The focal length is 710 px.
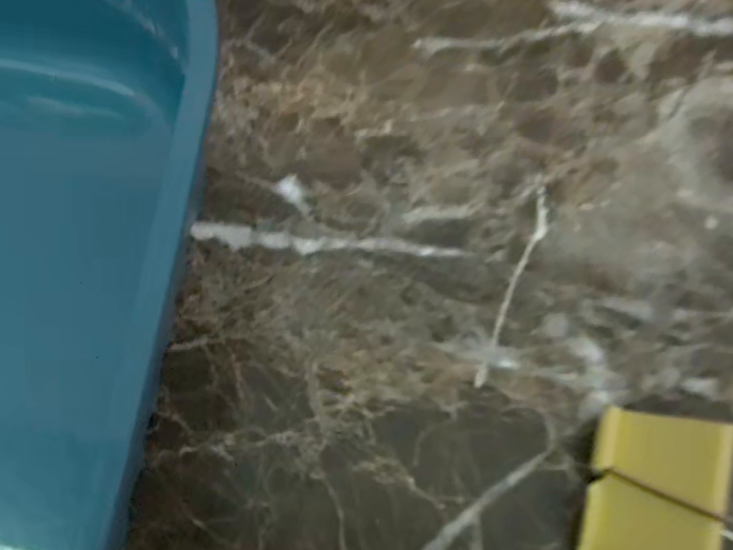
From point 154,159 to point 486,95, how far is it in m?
0.093

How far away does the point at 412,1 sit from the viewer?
0.708 ft

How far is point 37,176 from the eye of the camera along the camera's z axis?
0.188 metres

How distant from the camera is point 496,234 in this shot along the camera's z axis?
0.200m

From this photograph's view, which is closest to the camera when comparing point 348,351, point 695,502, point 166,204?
point 166,204

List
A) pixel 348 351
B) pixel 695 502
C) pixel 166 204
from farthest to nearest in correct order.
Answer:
pixel 348 351, pixel 695 502, pixel 166 204

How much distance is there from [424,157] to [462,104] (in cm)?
1.8

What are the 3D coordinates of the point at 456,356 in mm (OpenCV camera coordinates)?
(20, 19, 190)

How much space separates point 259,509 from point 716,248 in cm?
12.8

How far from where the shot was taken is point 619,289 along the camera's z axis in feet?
0.652

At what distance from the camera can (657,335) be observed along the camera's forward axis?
197 millimetres

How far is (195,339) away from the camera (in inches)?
7.27

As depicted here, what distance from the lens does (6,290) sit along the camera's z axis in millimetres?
179

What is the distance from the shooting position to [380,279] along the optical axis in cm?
19.4

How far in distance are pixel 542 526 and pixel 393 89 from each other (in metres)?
0.112

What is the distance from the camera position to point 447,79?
0.689 feet

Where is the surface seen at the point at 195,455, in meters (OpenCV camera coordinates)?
(-0.044, 0.043, 0.177)

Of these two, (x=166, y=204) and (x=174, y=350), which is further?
(x=174, y=350)

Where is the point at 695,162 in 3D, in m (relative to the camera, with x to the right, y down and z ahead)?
(0.079, -0.026, 0.209)

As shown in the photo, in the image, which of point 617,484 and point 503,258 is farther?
point 503,258

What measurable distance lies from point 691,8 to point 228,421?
6.39 inches

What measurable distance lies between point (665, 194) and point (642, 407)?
0.169 ft

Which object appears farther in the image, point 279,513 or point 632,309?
point 632,309
